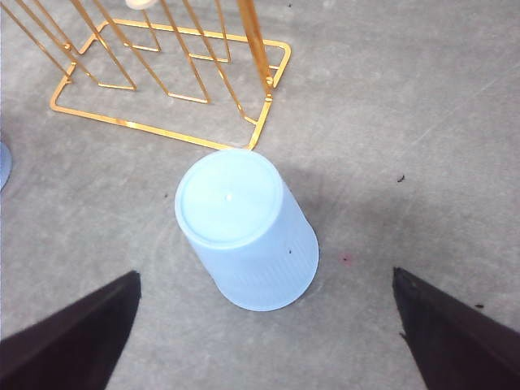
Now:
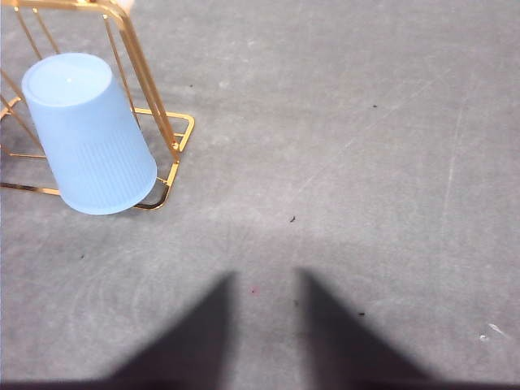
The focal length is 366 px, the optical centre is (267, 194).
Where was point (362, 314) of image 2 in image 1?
[480, 307]
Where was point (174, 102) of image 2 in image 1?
[269, 26]
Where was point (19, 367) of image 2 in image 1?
hidden
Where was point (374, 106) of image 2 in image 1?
out of view
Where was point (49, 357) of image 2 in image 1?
hidden
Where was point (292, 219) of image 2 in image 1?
[401, 179]
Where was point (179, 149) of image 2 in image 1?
[273, 84]
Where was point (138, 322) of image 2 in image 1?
hidden
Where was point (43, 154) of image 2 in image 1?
[130, 82]
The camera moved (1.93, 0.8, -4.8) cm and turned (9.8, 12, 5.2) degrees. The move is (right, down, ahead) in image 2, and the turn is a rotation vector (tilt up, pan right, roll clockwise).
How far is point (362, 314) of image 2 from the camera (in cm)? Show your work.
Same point in image 1: (480, 307)
Lens distortion: small
With the camera's turn undone = (480, 307) rotated by (-9.8, -12, -5.2) degrees = (408, 349)
Disparity in x = 408 - 362 = 46 px
Pixels from centre = 408 - 267 = 141 px
Depth = (focal length × move right - pixels from centre × move ahead) / disparity = (366 × 1.93 - 141 × (-4.8)) / 46 = (706.38 - (-676.8)) / 46 = 1383.18 / 46 = 30.1 cm
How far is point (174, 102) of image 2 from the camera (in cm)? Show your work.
Same point in image 1: (269, 26)
Lens distortion: small
With the camera's turn undone = (269, 26) rotated by (-9.8, -12, -5.2) degrees = (181, 98)
Disparity in x = 181 - 174 = 7 px, too small to triangulate
Estimated depth ≈ 44.2 cm
